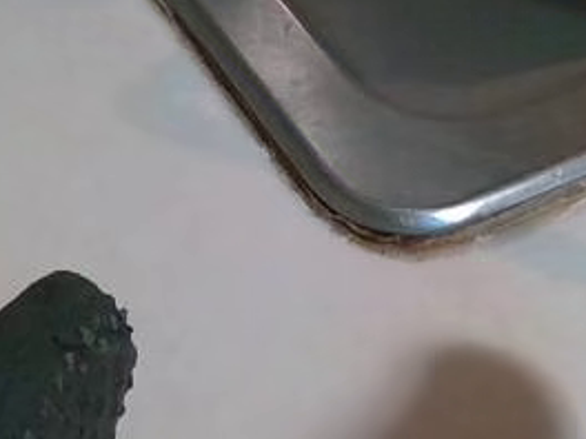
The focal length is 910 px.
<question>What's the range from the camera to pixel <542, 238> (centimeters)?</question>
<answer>14.5 centimeters</answer>
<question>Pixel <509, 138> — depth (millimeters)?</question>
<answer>152 millimeters</answer>
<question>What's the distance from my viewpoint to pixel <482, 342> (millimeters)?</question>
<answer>131 millimeters</answer>
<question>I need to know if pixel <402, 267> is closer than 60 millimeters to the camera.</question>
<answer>Nope</answer>
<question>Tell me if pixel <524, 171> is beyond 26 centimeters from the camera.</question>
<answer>Nope</answer>
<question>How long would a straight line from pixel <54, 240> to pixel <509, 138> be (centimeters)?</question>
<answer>7.6 centimeters</answer>
